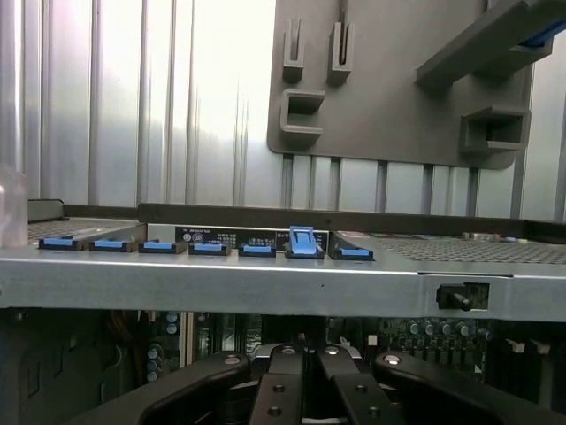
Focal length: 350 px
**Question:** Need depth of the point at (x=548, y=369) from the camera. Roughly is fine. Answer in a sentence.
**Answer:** The depth at the point at (x=548, y=369) is 284 millimeters.

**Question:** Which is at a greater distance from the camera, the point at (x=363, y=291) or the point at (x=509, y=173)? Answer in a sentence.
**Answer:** Between the point at (x=363, y=291) and the point at (x=509, y=173), the object deeper in the scene is the point at (x=509, y=173).

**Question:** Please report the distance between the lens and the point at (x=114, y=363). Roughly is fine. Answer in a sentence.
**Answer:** In camera coordinates, the point at (x=114, y=363) has a depth of 233 millimeters.

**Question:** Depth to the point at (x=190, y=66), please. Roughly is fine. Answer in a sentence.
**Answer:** Measured from the camera, the point at (x=190, y=66) is 282 millimeters away.

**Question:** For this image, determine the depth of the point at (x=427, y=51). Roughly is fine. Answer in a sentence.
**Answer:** In camera coordinates, the point at (x=427, y=51) has a depth of 286 millimeters.

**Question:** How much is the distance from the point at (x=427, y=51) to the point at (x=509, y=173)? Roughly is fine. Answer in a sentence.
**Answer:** The distance of the point at (x=427, y=51) from the point at (x=509, y=173) is about 127 millimeters.

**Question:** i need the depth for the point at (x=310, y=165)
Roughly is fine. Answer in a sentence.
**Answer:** In camera coordinates, the point at (x=310, y=165) has a depth of 293 millimeters.

